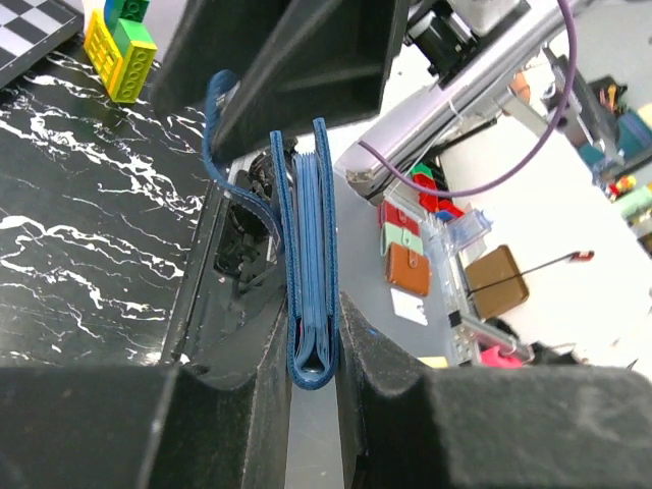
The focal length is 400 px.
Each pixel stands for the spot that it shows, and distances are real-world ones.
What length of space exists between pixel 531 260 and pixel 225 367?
273.6cm

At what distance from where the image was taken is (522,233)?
2.590m

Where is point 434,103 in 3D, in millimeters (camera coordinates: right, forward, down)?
(209, 716, -260)

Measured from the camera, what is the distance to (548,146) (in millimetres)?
2700

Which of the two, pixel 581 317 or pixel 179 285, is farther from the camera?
pixel 581 317

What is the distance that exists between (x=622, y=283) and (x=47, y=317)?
8.019 ft

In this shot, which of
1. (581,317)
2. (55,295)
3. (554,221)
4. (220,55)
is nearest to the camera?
(220,55)

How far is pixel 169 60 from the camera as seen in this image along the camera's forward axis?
0.168 metres

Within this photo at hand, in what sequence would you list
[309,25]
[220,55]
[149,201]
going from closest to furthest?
[309,25]
[220,55]
[149,201]

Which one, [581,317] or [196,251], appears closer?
[196,251]

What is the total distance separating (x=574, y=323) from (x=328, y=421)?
212.5 cm

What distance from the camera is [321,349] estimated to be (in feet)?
0.349

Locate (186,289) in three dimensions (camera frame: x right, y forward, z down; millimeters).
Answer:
(-155, 469, 49)

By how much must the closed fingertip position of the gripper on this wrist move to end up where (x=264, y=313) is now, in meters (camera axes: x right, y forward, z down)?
(-0.013, -0.037, 0.000)

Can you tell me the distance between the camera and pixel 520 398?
32 mm

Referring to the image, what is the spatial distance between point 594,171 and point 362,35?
290.0 cm

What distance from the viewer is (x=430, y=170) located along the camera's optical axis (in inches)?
132.36

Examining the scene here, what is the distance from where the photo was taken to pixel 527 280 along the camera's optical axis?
2425 mm

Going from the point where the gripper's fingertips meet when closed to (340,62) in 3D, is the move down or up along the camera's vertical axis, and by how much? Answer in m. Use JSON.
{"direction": "up", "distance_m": 0.096}

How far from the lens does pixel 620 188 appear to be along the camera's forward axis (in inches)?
90.26

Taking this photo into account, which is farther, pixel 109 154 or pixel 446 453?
pixel 109 154

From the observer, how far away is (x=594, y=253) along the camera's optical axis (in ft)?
7.141

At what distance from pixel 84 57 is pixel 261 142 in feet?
1.808

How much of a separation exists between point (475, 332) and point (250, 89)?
78.1 cm

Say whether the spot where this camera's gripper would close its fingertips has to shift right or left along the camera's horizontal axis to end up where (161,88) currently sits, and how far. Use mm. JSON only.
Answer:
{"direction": "left", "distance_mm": 66}

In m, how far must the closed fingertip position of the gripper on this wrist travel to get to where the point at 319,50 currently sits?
0.096

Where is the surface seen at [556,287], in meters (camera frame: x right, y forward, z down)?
(1.364, 2.265, 0.229)
